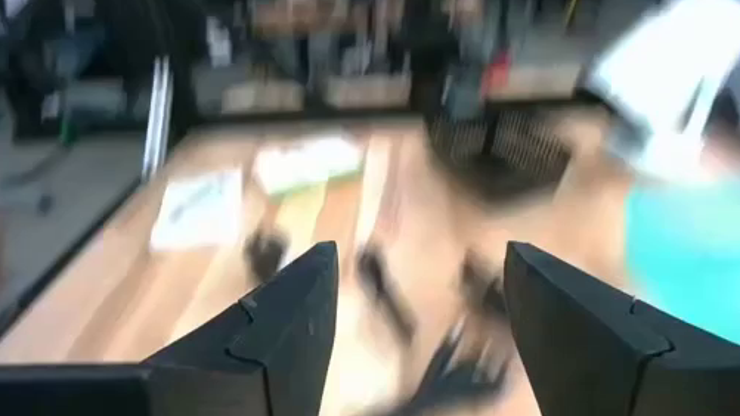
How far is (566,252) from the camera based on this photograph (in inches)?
16.46

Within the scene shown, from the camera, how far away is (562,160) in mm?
472

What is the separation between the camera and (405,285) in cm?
40.4

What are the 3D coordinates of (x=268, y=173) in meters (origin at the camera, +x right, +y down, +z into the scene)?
(-0.119, -0.041, 0.569)

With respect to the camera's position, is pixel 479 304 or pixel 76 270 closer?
pixel 479 304

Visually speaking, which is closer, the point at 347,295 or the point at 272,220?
the point at 347,295

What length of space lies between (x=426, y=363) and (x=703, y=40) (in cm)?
41.6

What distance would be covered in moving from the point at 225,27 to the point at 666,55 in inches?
21.03

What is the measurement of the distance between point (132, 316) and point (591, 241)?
1.313 feet

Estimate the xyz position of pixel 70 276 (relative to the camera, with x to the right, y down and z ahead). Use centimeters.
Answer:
(-27.9, 6.4, 45.8)

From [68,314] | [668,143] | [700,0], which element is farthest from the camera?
[668,143]

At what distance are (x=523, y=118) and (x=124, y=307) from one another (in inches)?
17.52

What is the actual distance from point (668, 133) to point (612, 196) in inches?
4.97

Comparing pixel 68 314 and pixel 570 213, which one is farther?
pixel 570 213

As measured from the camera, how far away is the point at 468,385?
0.306 meters

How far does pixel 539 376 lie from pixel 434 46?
608mm

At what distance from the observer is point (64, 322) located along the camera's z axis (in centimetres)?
40.7

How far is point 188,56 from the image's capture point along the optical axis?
2.232 feet

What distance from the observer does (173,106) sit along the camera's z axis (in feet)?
2.280

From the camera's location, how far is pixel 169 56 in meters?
0.662

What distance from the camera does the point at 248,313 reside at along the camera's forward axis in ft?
0.237

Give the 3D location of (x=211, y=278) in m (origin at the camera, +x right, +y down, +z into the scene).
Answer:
(-0.140, 0.062, 0.436)

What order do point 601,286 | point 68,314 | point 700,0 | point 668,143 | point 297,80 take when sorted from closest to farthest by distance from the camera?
point 601,286
point 68,314
point 700,0
point 668,143
point 297,80
